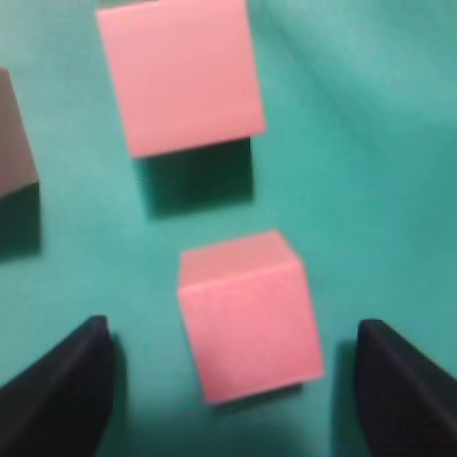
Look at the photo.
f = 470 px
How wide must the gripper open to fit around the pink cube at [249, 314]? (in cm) about 3.0 cm
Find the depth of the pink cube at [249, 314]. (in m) about 0.109 m
